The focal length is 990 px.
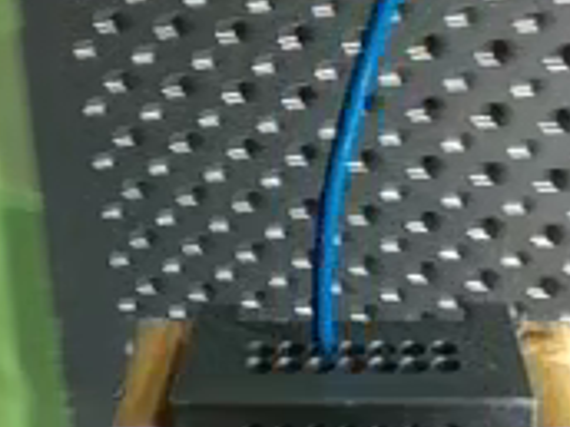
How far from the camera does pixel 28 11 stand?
0.324m

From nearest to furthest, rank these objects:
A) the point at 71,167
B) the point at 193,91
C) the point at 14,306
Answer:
1. the point at 193,91
2. the point at 71,167
3. the point at 14,306

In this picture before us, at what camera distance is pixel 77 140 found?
344 millimetres

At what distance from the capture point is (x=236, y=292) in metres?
0.358

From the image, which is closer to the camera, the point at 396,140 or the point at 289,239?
the point at 396,140

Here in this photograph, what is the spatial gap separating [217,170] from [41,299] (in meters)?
0.096

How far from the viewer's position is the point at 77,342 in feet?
1.286

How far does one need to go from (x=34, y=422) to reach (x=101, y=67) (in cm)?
16.9

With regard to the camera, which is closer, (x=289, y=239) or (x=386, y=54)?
(x=386, y=54)

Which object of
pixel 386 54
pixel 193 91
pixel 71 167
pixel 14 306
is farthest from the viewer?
pixel 14 306

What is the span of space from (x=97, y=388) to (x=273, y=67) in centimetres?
16.2

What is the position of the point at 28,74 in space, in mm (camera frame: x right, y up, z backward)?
(-85, 46, -336)

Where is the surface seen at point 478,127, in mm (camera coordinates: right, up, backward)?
(59, 26, -302)

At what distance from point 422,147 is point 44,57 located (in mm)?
127

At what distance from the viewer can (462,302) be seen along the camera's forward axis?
1.079 ft

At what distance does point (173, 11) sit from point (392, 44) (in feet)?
0.226

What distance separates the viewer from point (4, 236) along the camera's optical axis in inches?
14.72

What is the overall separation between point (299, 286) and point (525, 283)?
0.078 metres

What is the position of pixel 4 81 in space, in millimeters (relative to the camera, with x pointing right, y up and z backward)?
(-93, 44, -340)

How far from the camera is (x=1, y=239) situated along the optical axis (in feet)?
1.233

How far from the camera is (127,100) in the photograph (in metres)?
0.330

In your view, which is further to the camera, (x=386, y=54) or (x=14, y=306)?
(x=14, y=306)

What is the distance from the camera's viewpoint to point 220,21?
1.009ft
